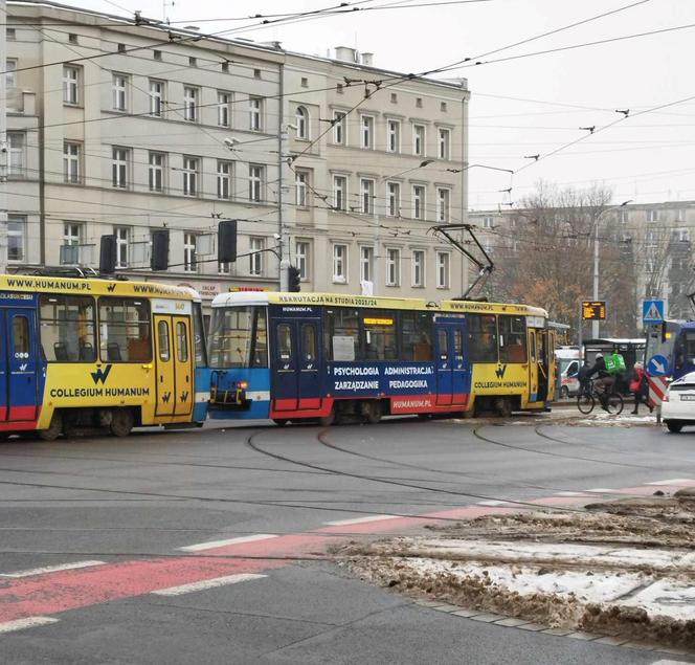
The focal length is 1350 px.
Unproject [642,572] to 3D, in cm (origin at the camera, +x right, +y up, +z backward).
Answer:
(182, -148, -834)

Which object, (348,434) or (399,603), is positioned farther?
(348,434)

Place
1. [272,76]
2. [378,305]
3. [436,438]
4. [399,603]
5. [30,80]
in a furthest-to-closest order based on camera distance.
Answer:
[272,76] > [30,80] > [378,305] > [436,438] > [399,603]

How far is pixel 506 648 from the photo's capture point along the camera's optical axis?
6.50 meters

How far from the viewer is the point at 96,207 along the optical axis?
49938 mm

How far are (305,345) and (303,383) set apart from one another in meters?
0.83

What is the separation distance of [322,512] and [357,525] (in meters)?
0.96

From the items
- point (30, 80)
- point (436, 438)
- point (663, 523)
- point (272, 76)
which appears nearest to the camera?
point (663, 523)

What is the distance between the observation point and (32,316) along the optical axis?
73.4 ft

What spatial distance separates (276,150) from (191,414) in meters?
32.8

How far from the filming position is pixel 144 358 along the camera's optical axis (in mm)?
24438

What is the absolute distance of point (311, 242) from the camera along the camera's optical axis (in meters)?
58.9

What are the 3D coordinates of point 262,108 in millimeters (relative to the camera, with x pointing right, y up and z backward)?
(-3572, 9378, -56469)

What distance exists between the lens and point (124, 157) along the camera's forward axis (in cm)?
5134

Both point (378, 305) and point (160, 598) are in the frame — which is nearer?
point (160, 598)

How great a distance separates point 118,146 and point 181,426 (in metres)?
26.6

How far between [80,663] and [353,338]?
23.9 m

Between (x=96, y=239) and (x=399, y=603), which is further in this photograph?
(x=96, y=239)

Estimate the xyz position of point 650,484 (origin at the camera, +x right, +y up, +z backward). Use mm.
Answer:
(3609, -1808, -16062)

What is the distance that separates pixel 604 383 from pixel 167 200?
873 inches

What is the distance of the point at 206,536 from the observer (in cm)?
1036

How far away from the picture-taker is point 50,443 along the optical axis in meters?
22.2

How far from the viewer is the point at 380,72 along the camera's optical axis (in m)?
61.1
